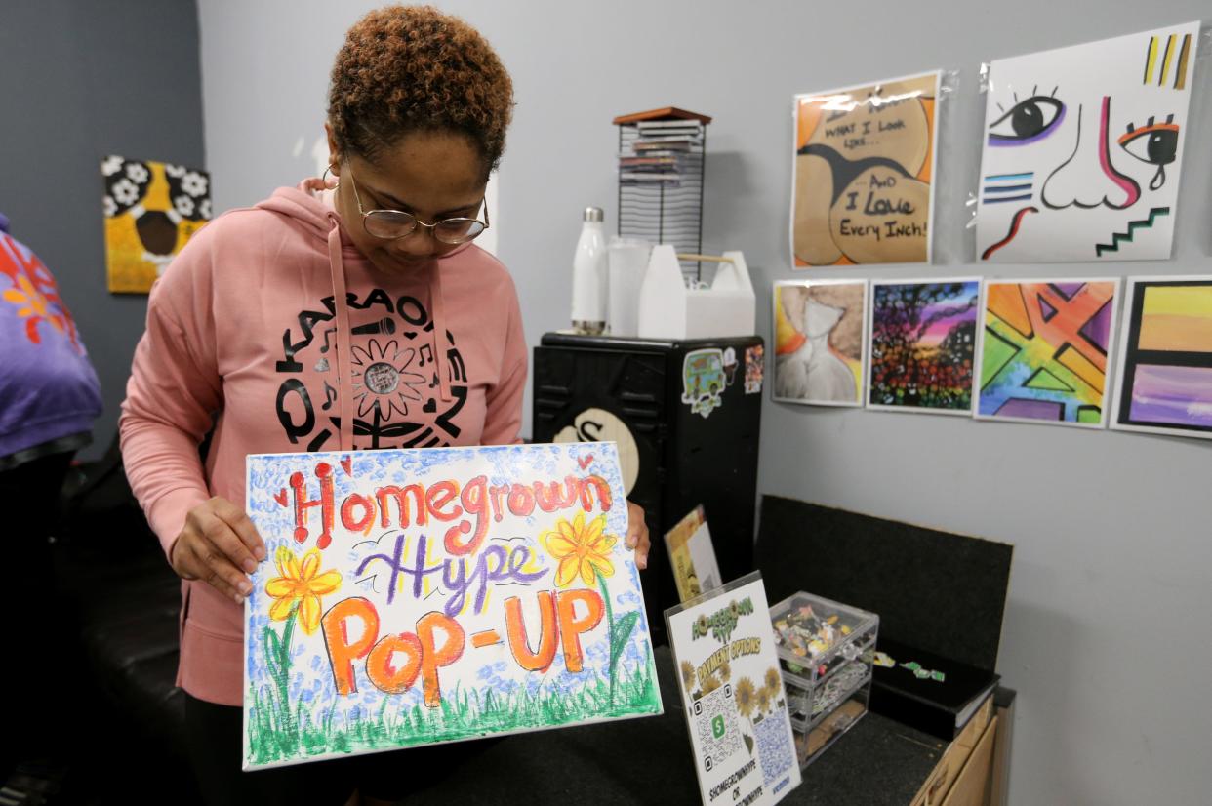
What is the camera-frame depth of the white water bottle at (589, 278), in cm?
154.2
